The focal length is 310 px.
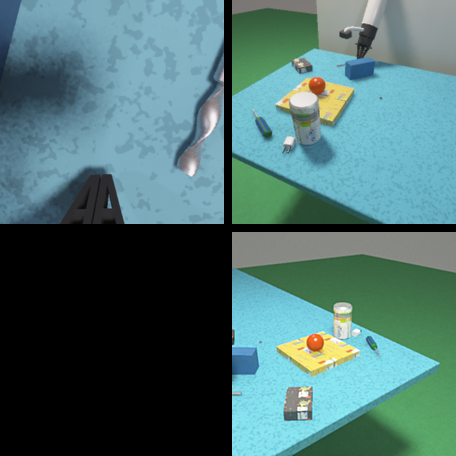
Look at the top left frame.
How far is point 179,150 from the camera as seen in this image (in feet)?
0.458

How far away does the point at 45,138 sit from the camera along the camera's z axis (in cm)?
14.9

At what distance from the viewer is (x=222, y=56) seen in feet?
0.400

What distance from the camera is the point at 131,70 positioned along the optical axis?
0.135 m

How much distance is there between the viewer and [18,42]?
141mm

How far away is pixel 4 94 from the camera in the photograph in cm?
14.7

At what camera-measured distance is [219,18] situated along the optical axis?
12.3cm

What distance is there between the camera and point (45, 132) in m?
0.148

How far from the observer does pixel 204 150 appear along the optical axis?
13.8 cm
